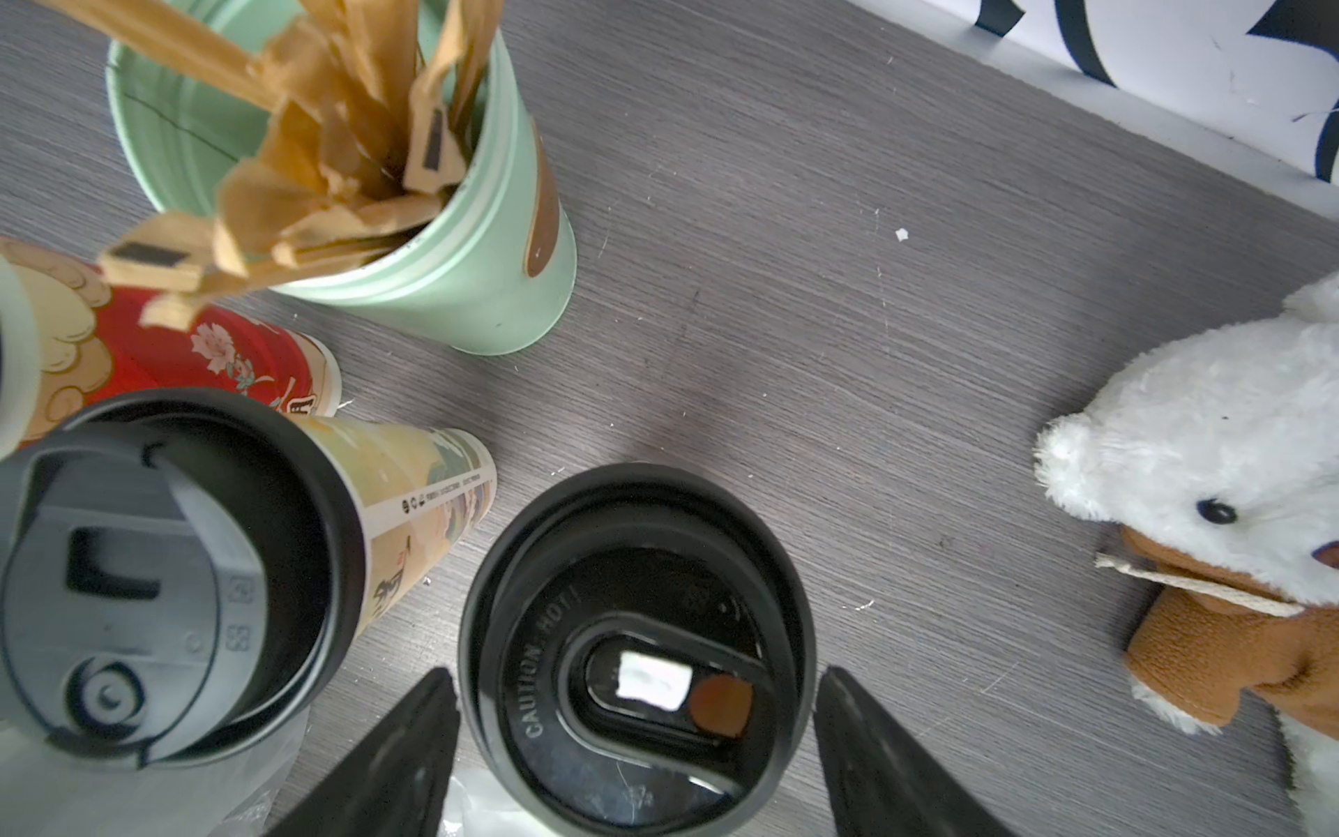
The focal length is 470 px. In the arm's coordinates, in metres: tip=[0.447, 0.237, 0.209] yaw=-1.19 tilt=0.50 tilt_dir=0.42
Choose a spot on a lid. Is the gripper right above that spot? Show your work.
Lid: pixel (644, 664)
Where the gripper would land: (648, 667)
Error right in the image ≈ -0.001 m
Error up in the image ≈ 0.000 m
Image right, in the arm's axes = (cos(yaw), sin(yaw)) = (cos(-1.19), sin(-1.19)) = (0.372, -0.928)
Image up, in the arm's axes = (-sin(yaw), cos(yaw)) = (0.928, 0.372)
Move = error right * image right + error up * image up = -0.001 * (0.372, -0.928) + 0.000 * (0.928, 0.372) = (0.000, 0.001) m
Goal = tip + move = (0.447, 0.237) + (0.000, 0.001) = (0.447, 0.238) m
Distance to move = sqrt(0.000^2 + 0.001^2) = 0.001 m
Lined up (within 0.02 m)? 0.001 < 0.02, so yes
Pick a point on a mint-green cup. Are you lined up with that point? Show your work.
Mint-green cup: pixel (471, 286)
Where the gripper would land: (648, 667)
Error right in the image ≈ -0.063 m
Error up in the image ≈ 0.098 m
Image right, in the arm's axes = (cos(yaw), sin(yaw)) = (cos(-1.19), sin(-1.19)) = (0.372, -0.928)
Image up, in the arm's axes = (-sin(yaw), cos(yaw)) = (0.928, 0.372)
Move = error right * image right + error up * image up = -0.063 * (0.372, -0.928) + 0.098 * (0.928, 0.372) = (0.068, 0.095) m
Goal = tip + move = (0.447, 0.237) + (0.068, 0.095) = (0.515, 0.332) m
Distance to move = sqrt(0.068^2 + 0.095^2) = 0.117 m
Lined up (within 0.02 m)? 0.117 >= 0.02, so no
